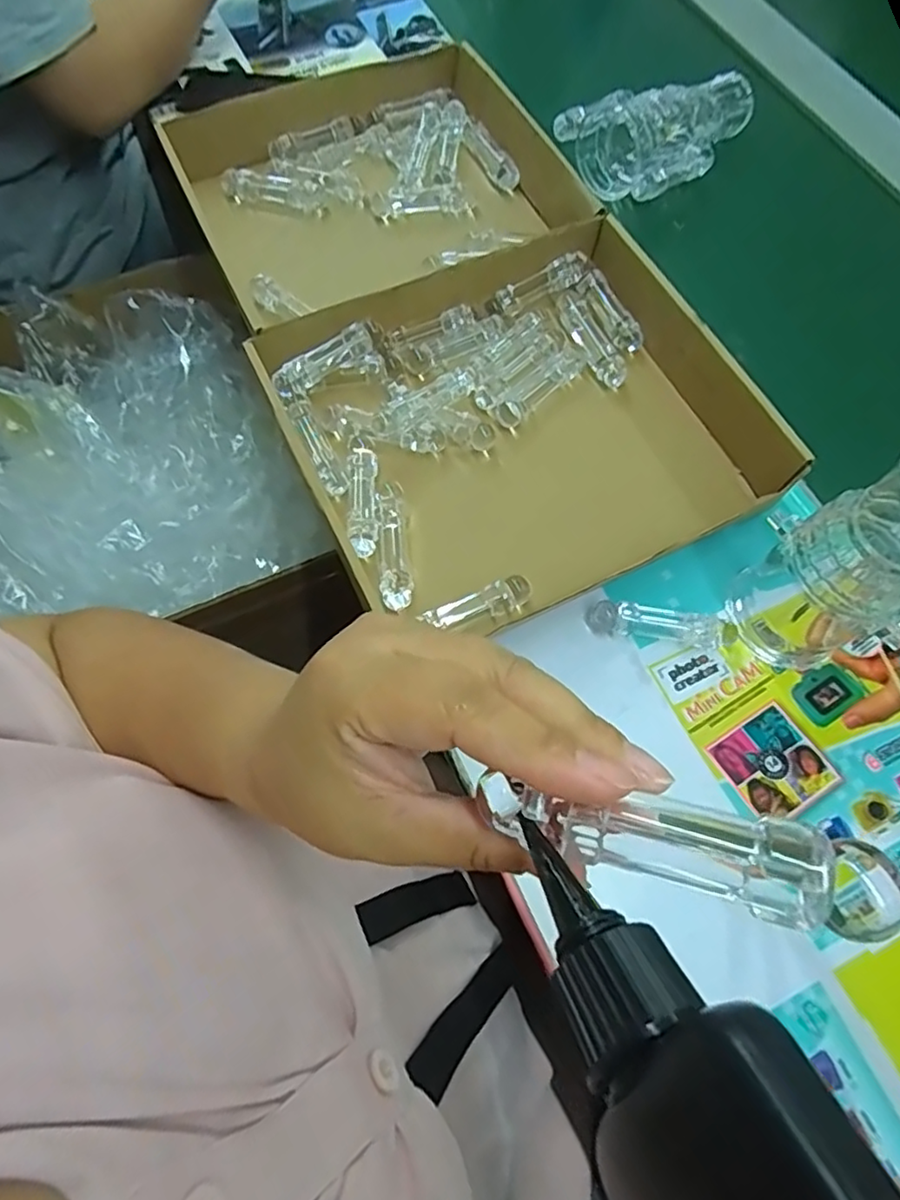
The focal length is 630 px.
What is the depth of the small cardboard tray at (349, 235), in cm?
55.9
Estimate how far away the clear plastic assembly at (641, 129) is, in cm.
60.1
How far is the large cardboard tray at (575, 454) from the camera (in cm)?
48.2
